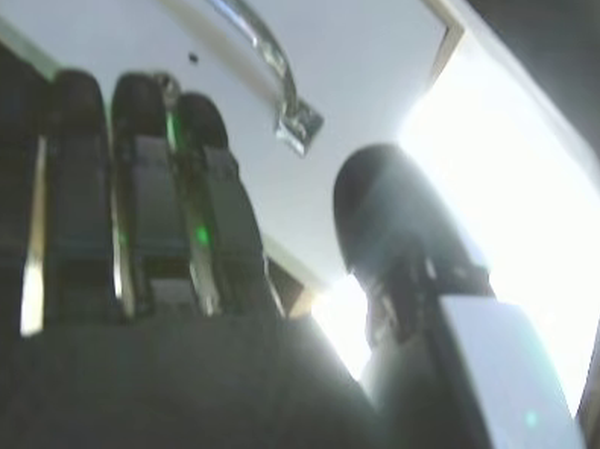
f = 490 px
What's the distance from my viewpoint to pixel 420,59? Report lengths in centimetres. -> 36.5 centimetres
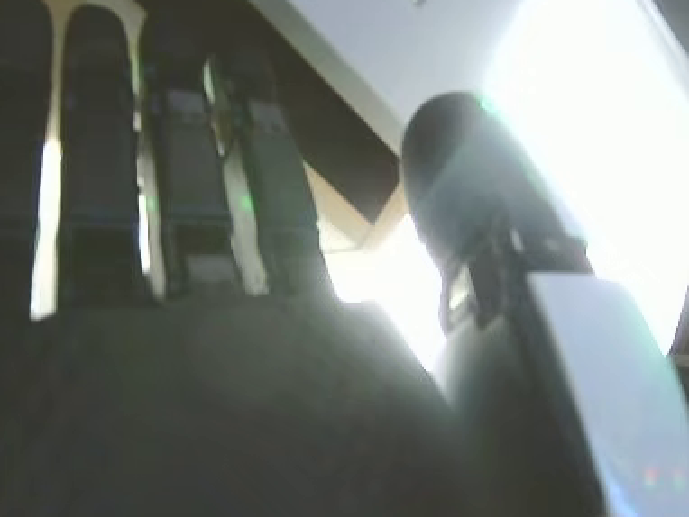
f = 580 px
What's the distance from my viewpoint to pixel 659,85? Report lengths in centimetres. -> 69.2 centimetres
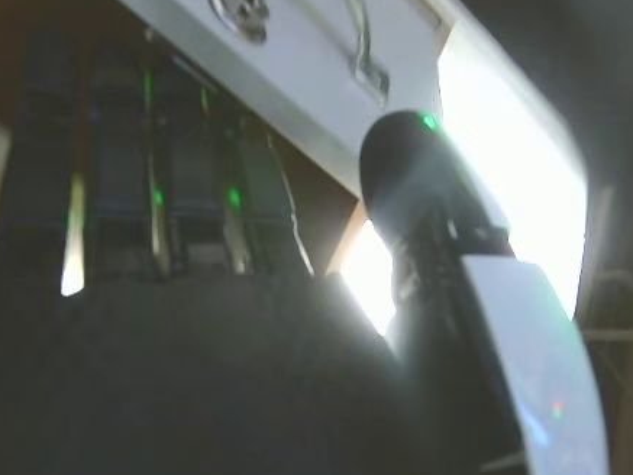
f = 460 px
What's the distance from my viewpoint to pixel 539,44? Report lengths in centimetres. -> 80.4 centimetres
